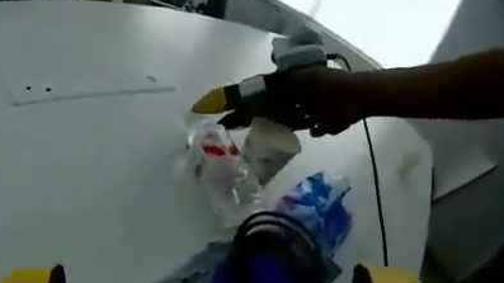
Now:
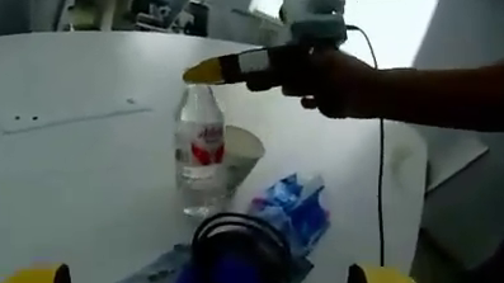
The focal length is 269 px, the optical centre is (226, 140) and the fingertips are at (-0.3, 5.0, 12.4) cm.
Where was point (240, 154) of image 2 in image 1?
[274, 146]
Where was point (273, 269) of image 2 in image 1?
[306, 273]
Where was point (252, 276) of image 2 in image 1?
[285, 279]
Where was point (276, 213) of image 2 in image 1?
[308, 213]
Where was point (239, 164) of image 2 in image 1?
[272, 157]
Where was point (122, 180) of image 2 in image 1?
[143, 166]
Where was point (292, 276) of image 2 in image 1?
[323, 280]
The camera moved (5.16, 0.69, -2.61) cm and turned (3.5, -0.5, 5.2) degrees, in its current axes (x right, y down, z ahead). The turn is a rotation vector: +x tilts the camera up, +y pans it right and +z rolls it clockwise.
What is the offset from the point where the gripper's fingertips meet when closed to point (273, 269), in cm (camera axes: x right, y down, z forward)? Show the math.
Match in image 1: (306, 273)
Lens distortion: too large to triangulate
Estimated depth: about 28.8 cm
Right of the camera: about 5.5 cm
Down from the camera: about 15.3 cm
Offset = (right, down, depth) - fingertips = (5.5, 15.3, 28.8) - (-0.3, 5.0, 12.4) = (5.8, 10.3, 16.4) cm
Is that point where the fingertips would close? no
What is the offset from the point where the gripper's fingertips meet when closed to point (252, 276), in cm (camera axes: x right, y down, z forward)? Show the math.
Match in image 1: (285, 279)
Lens distortion: too large to triangulate
Estimated depth: about 27.6 cm
Right of the camera: about 2.9 cm
Down from the camera: about 15.4 cm
Offset = (right, down, depth) - fingertips = (2.9, 15.4, 27.6) - (-0.3, 5.0, 12.4) = (3.2, 10.4, 15.2) cm
Is that point where the fingertips would close? no
